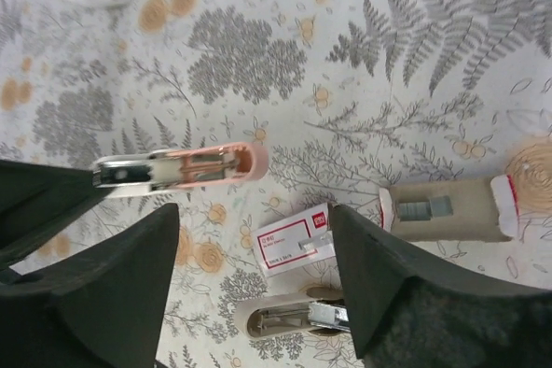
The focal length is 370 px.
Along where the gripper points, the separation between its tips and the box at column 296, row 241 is 51 mm.
